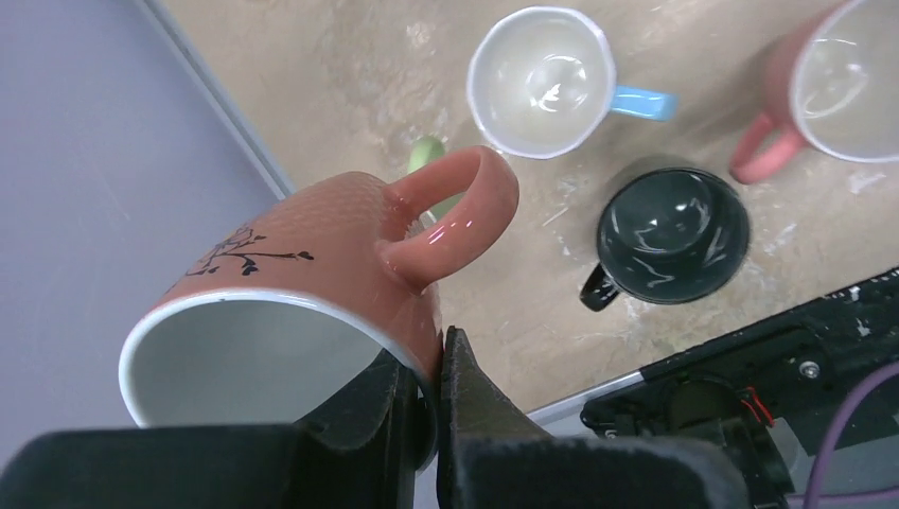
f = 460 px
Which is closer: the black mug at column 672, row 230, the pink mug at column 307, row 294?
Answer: That would be the pink mug.
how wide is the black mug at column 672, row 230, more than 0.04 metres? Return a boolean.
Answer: true
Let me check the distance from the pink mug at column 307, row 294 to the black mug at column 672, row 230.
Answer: ~0.326 metres
